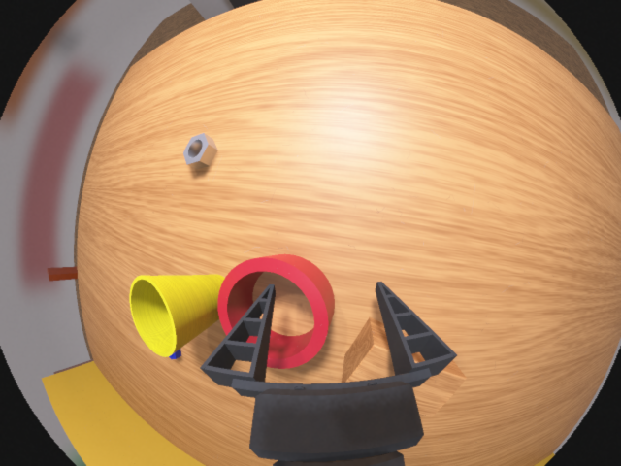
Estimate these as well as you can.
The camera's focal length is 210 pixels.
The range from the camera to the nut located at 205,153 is 207 millimetres.
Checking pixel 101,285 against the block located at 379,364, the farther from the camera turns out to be pixel 101,285.
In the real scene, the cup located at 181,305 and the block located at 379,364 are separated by 151 millimetres, point to point.
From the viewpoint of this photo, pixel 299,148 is 201 millimetres away.
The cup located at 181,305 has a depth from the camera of 125 millimetres.
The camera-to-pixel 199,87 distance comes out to 244 millimetres.
